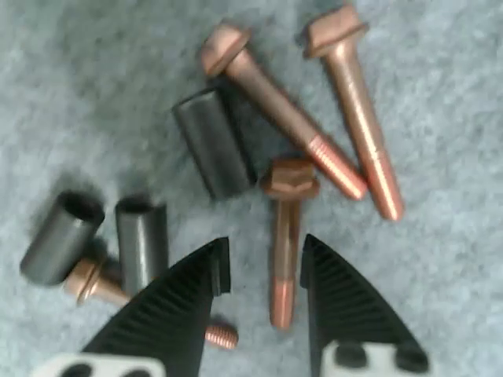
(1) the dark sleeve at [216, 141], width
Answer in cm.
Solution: around 1.7 cm
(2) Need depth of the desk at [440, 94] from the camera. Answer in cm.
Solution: around 12.2 cm
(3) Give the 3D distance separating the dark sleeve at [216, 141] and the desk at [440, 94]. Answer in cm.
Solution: around 7.9 cm
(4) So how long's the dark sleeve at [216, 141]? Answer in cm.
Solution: around 3.5 cm
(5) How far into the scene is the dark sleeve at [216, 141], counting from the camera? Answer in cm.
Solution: around 11.5 cm
